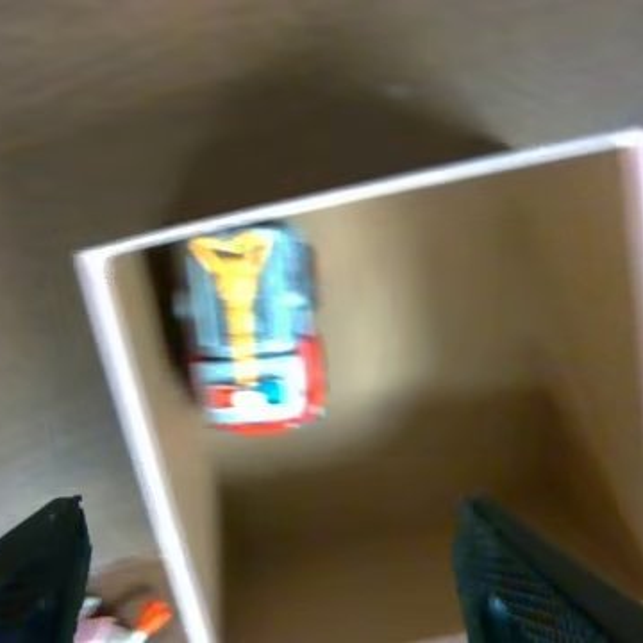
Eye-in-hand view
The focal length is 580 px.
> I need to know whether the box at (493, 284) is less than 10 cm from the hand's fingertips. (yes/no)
No
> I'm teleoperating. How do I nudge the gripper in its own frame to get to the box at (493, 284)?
11.1 cm to the right; 3.9 cm down; 20.1 cm forward
